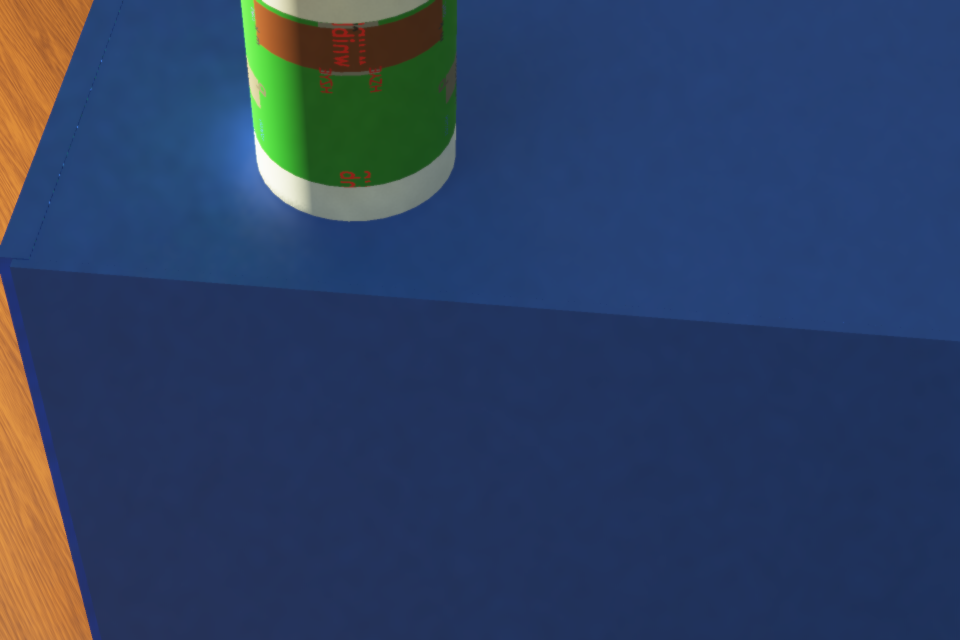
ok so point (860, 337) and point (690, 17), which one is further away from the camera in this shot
point (690, 17)
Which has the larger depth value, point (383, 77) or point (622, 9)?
point (622, 9)
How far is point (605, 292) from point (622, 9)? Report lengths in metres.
approx. 0.142 meters
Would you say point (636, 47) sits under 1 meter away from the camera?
yes
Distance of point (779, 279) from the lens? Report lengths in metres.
approx. 0.582 meters
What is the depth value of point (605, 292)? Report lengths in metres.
approx. 0.577 meters
